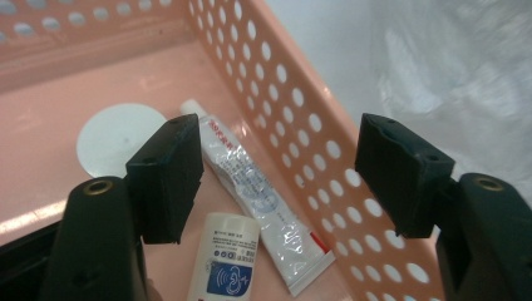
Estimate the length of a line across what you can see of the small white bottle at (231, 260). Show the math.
Real size ≈ 2.9 cm
Opposite edges: (197, 254), (254, 265)
Size in the image = √((254 - 197)² + (265 - 254)²) = 58 px
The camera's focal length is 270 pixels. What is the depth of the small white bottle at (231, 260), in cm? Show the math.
Distance from the camera = focal length × real size / size in the image = 270 × 2.9 / 58 = 13.5 cm
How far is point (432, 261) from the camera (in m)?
0.092
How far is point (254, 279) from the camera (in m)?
0.156
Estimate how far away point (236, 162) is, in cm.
16.2
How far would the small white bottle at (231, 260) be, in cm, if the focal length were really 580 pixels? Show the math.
Distance from the camera = focal length × real size / size in the image = 580 × 2.9 / 58 = 29.0 cm
